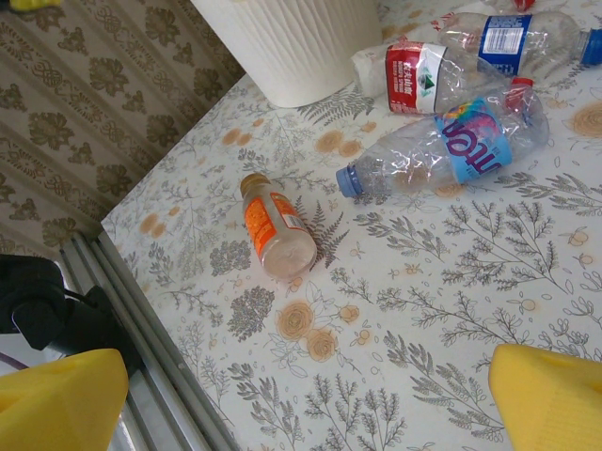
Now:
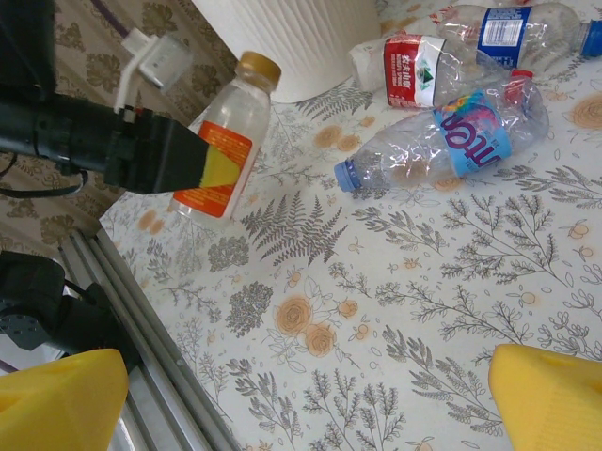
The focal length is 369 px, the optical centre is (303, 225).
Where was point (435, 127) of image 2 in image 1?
[437, 134]
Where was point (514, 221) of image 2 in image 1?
[515, 228]
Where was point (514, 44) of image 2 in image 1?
[515, 52]
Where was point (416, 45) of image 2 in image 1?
[417, 52]
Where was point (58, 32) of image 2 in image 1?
[62, 36]
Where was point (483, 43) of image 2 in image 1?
[484, 51]
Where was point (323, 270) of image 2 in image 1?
[324, 275]
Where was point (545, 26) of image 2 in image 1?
[545, 35]
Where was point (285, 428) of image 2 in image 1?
[287, 433]
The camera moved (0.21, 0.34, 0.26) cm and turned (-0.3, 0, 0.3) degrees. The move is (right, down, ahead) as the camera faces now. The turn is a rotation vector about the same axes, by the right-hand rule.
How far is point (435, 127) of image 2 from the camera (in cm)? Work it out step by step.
Match in image 1: (437, 134)
Lens distortion: small
Corrected for the turn = (437, 134) rotated by (0.3, 0, -0.3) degrees = (437, 131)
Shift in y = 131 - 127 = 4 px, too small to triangulate
Estimated depth ~ 34.1 cm
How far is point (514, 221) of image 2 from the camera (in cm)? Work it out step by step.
Match in image 1: (515, 228)
Lens distortion: small
Corrected for the turn = (515, 228) rotated by (0.3, 0, -0.3) degrees = (515, 225)
Shift in y = 225 - 221 = 4 px, too small to triangulate
Estimated depth ~ 30.9 cm
